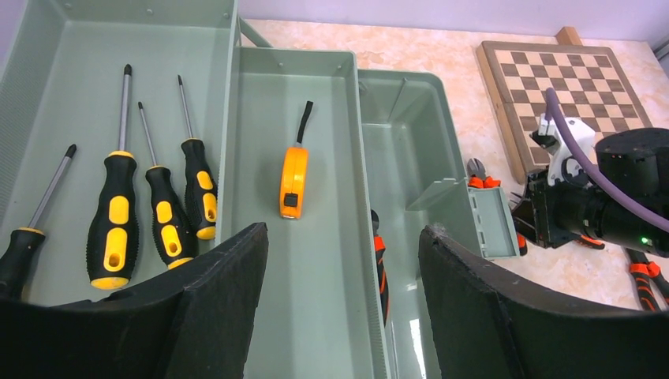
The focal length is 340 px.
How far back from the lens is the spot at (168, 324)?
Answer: roughly 6.6 centimetres
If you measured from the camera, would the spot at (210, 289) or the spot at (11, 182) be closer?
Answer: the spot at (210, 289)
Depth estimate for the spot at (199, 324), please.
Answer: roughly 8.0 centimetres
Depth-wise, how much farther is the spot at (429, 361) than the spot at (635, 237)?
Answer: roughly 9.7 centimetres
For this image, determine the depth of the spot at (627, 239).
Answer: roughly 33.6 centimetres
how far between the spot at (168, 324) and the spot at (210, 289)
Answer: roughly 2.0 centimetres
